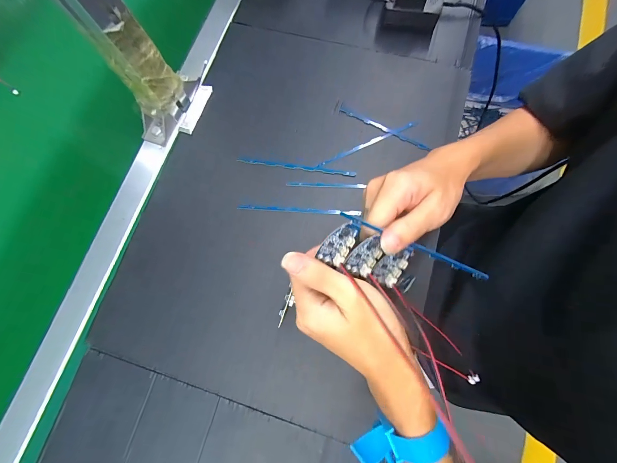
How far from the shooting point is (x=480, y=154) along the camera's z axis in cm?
25.5

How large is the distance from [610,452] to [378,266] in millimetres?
204

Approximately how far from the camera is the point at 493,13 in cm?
116.9

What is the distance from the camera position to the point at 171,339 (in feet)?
1.110

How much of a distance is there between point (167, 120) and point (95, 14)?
135mm

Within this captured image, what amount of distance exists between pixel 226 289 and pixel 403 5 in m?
0.455

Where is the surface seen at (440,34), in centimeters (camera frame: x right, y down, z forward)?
(19.4, -28.9, 41.1)

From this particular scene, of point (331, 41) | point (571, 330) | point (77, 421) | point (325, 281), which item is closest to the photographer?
point (325, 281)

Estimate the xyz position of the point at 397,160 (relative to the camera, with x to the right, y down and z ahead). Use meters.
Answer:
(0.115, -0.091, 0.360)

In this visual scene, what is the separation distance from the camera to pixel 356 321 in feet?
0.649

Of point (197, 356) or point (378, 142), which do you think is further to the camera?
point (378, 142)

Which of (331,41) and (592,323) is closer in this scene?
(592,323)

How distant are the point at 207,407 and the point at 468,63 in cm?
55.0

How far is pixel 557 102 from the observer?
274mm

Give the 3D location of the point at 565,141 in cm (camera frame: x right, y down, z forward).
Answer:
(25.1, -8.7, 27.1)

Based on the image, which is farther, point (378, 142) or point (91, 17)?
point (378, 142)

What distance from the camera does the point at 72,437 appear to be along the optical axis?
11.73 inches

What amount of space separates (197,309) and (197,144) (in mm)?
224

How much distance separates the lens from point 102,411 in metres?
0.305

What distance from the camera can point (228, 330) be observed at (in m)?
0.353

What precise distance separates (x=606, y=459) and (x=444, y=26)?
51.3cm

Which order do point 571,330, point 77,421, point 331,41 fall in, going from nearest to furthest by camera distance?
point 571,330 < point 77,421 < point 331,41

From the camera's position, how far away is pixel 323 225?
0.378 meters
